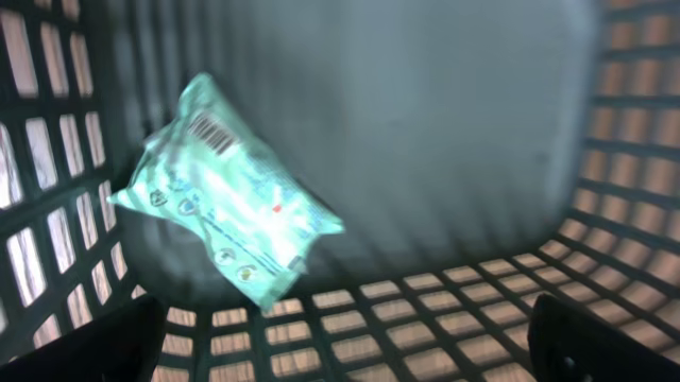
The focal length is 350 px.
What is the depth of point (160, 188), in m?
0.19
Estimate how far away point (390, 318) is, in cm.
23.2
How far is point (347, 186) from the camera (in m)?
0.26
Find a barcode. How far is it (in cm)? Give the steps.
Pixel: (210, 132)
Endpoints: (194, 120), (229, 146)
Size in pixels = √((229 - 194)² + (146 - 120)²) = 44 px
Actual size ≈ 2.4 cm
Depth = focal length · actual size / size in pixels = 350 · 2.4 / 44 = 19.1 cm
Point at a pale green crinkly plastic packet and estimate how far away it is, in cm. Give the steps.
Pixel: (210, 181)
Endpoints: (154, 135), (308, 248)
Size in pixels = √((308 - 154)² + (248 - 135)²) = 191 px
Actual size ≈ 11.5 cm
Depth = focal length · actual size / size in pixels = 350 · 11.5 / 191 = 21.1 cm
